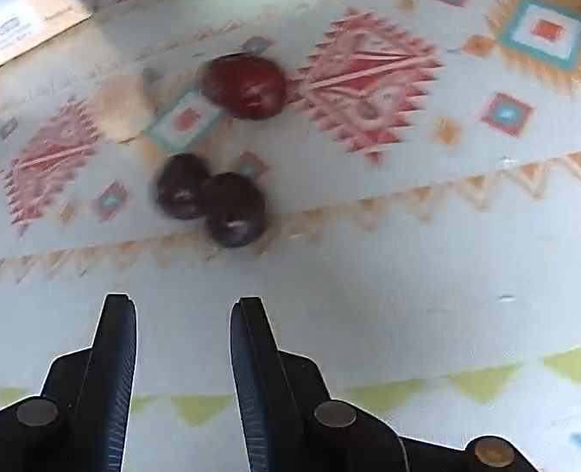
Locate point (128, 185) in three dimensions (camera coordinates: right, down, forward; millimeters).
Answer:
(-79, -25, 250)

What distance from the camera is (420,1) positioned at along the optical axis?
9.95 inches

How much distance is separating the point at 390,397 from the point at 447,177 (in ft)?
0.273

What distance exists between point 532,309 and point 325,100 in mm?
132

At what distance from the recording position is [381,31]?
25.0 cm

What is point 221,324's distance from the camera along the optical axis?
0.191 metres

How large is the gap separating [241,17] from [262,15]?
0.048ft

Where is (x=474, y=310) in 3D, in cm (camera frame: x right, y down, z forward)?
(6.0, 2.4, 16.3)

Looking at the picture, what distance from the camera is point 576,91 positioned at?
0.626ft

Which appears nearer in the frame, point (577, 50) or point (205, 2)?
point (577, 50)

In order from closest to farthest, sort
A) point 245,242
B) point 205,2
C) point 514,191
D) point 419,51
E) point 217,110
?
point 514,191 < point 245,242 < point 419,51 < point 217,110 < point 205,2

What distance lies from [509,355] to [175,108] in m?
0.205

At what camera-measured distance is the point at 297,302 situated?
0.186 meters

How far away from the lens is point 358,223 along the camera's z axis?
0.196m

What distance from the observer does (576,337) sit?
0.478 feet

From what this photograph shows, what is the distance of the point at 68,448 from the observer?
73 mm

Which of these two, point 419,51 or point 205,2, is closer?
point 419,51

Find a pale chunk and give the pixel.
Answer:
(125, 105)
